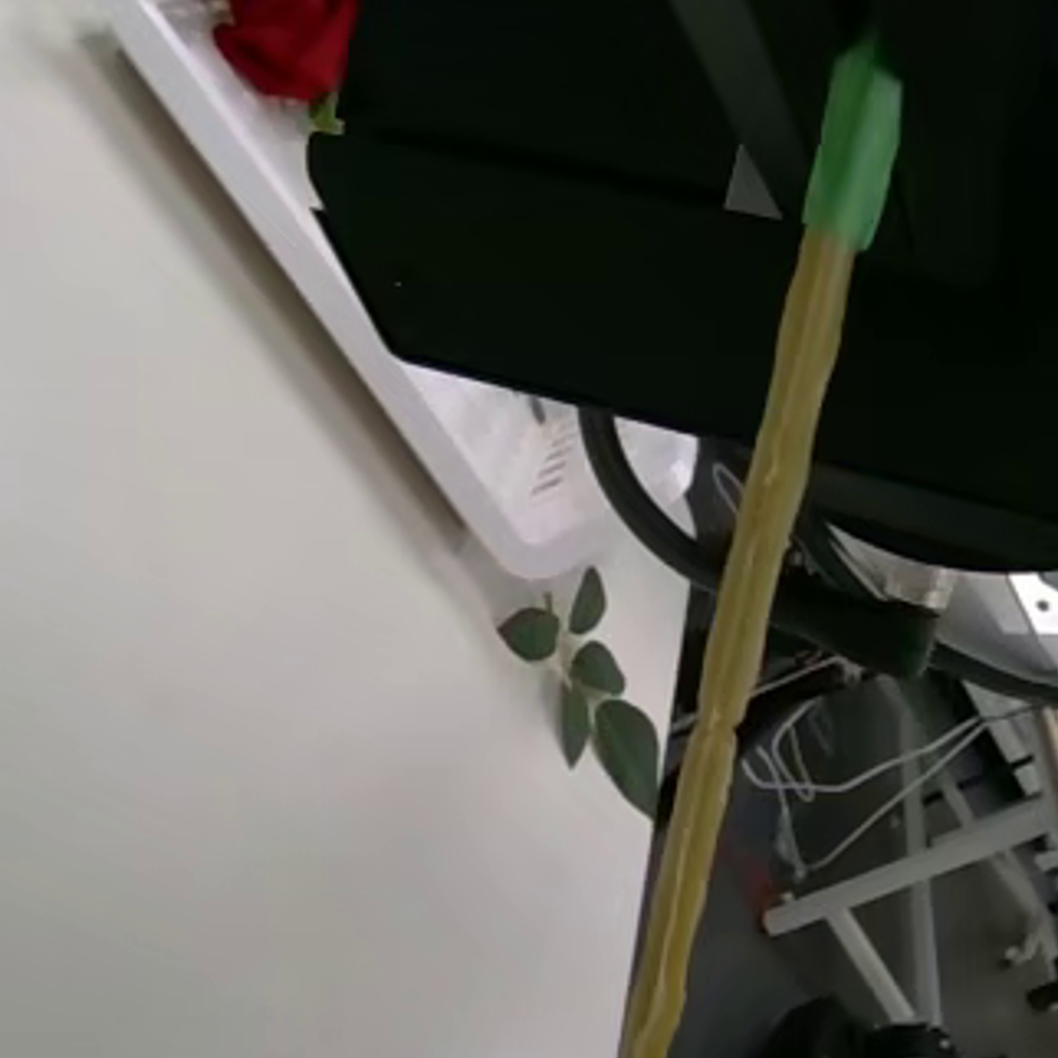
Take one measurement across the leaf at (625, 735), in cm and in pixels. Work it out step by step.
True size ≈ 5.6 cm
Edge pixels: (625, 701), (625, 796)
Apparent size = 796 - 701 = 95 px
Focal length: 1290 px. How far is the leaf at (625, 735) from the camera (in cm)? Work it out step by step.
Distance from the camera = focal length × true size / apparent size = 1290 × 5.6 / 95 = 76.0 cm
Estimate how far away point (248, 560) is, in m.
0.507
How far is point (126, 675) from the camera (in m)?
0.421
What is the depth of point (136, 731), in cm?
41.2
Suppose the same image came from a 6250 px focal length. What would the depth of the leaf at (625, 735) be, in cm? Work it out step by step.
Distance from the camera = focal length × true size / apparent size = 6250 × 5.6 / 95 = 368.4 cm
